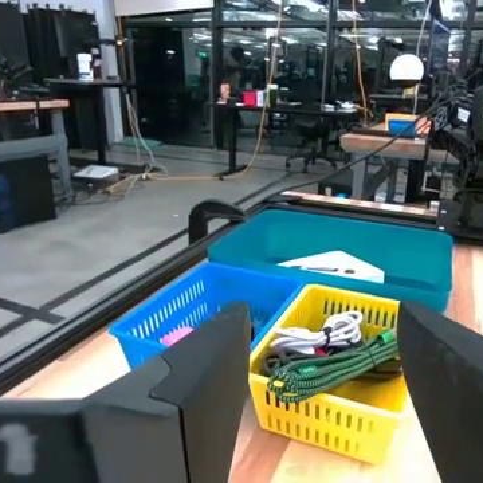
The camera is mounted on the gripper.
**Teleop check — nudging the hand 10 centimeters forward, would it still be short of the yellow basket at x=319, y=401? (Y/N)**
Y.

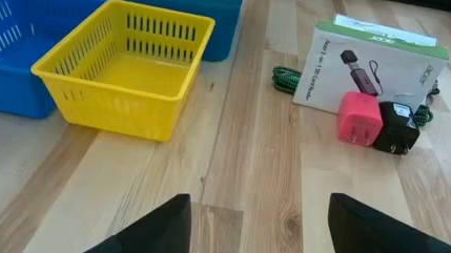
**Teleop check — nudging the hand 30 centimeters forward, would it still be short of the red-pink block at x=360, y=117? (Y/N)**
N.

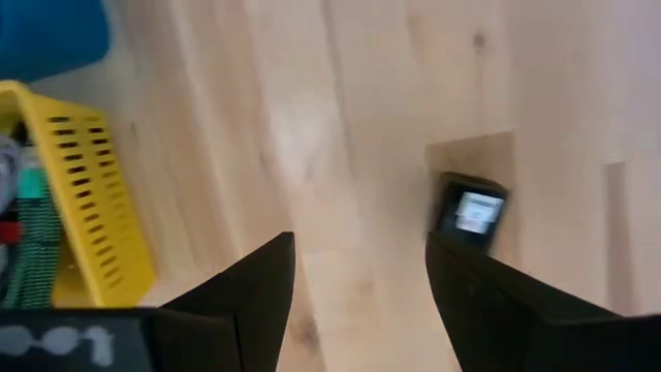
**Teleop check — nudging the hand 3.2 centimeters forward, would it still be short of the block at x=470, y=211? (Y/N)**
Y.

